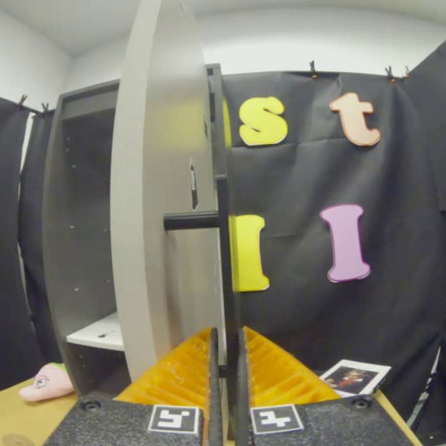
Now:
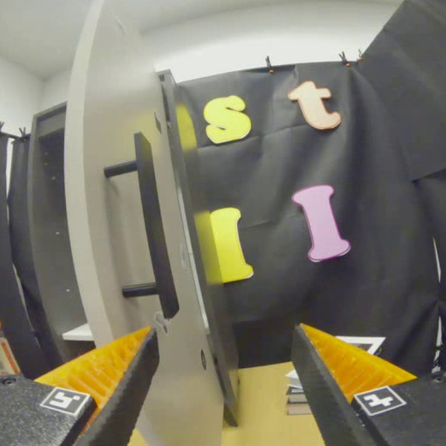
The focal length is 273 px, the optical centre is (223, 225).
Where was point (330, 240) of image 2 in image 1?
[352, 262]
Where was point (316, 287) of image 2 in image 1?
[329, 307]
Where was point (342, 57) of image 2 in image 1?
[389, 72]
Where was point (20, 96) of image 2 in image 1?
[47, 71]
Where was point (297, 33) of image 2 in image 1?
[345, 41]
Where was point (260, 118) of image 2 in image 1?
[297, 125]
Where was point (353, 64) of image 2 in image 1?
[398, 81]
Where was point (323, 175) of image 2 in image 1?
[354, 194]
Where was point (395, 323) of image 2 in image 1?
[396, 350]
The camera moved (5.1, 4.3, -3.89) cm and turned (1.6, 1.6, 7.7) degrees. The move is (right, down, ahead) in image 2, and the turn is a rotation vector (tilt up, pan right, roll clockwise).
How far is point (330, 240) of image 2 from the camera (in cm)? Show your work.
Same point in image 1: (352, 262)
Lens distortion: too large to triangulate
Estimated depth ~ 87.0 cm
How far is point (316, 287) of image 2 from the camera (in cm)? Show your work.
Same point in image 1: (329, 307)
Lens distortion: too large to triangulate
Estimated depth ~ 87.2 cm
